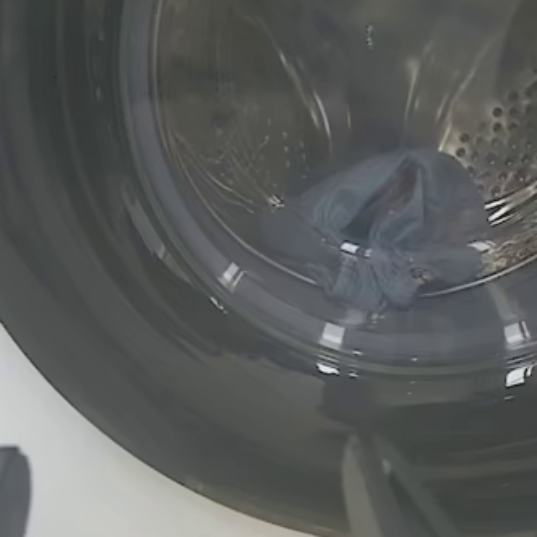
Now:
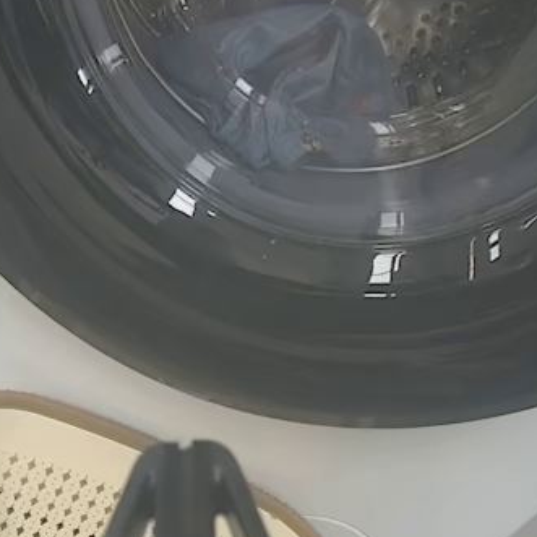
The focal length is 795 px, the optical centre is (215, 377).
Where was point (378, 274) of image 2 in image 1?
[514, 380]
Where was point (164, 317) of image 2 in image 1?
[328, 478]
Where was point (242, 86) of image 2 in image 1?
[346, 248]
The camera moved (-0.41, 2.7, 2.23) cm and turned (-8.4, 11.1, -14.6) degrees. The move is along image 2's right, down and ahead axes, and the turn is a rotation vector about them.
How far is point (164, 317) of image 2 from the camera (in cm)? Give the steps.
Same point in image 1: (328, 478)
Lens distortion: small
With the camera's turn undone = (328, 478) rotated by (8.4, -11.1, 14.6) degrees = (160, 367)
Disparity in y = 367 − 317 = 50 px
Pixels from centre = 367 − 377 = -10 px
Depth = (focal length × move down − pixels from centre × move ahead) / disparity = (795 × 2.7 − (-10) × 2.23) / 50 = (2146.5 − (-22.3)) / 50 = 2168.8 / 50 = 43.4 cm
